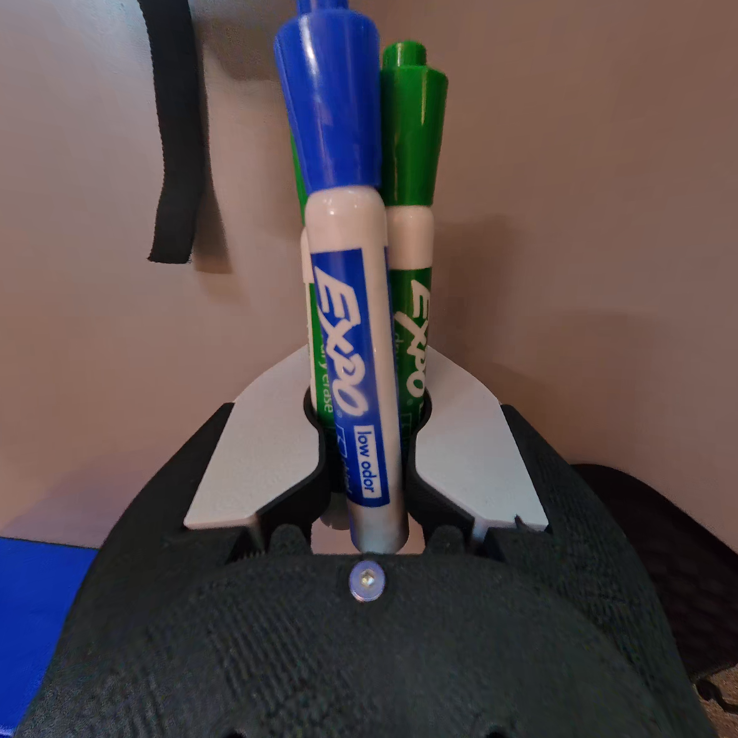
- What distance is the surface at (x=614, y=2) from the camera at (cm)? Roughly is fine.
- 12 cm
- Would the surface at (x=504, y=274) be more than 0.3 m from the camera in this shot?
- no
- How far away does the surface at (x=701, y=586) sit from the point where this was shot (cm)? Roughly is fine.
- 18 cm
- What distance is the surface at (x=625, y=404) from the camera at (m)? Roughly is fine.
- 0.17 m
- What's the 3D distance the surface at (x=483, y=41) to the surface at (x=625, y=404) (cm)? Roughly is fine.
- 18 cm
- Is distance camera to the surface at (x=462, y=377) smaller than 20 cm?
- yes
